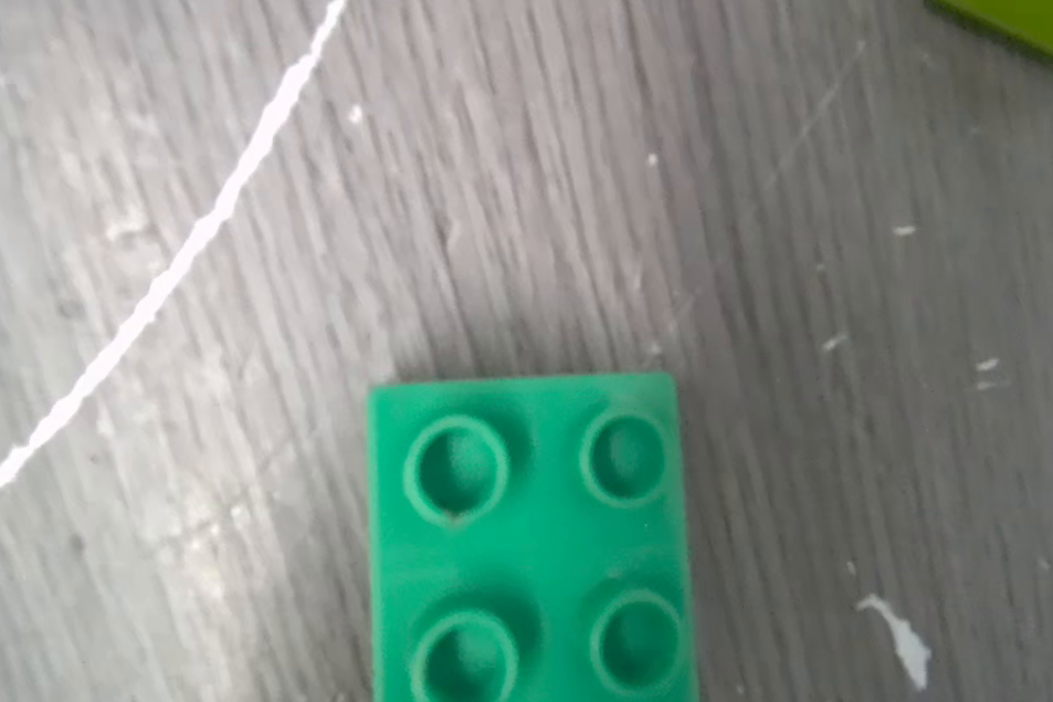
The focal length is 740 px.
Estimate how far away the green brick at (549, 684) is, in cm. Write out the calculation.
Physical size ≈ 3.0 cm
Edge pixels: (374, 693), (695, 678)
Apparent size = √((695 - 374)² + (693 - 678)²) = 321 px
Distance from the camera = focal length · physical size / apparent size = 740 · 3.0 / 321 = 6.9 cm
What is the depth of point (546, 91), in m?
0.090
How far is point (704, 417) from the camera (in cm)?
9.6
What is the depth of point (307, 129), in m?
0.088
